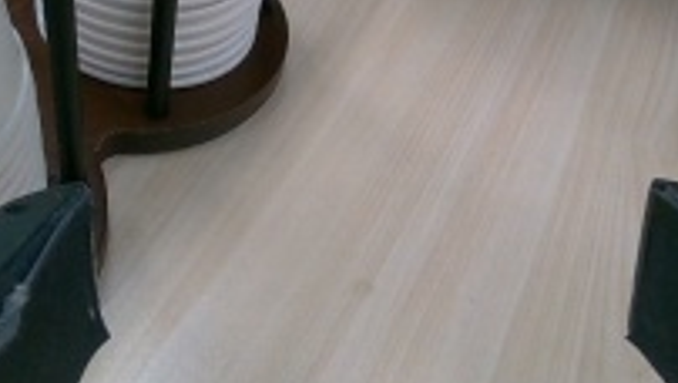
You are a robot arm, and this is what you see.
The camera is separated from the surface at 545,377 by twenty-one centimetres.
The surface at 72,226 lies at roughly nine centimetres from the camera.
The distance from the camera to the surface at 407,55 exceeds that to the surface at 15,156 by thirteen centimetres.
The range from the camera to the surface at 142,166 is twenty-two centimetres.
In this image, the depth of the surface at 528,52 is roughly thirty centimetres.
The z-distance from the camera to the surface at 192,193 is twenty-two centimetres.
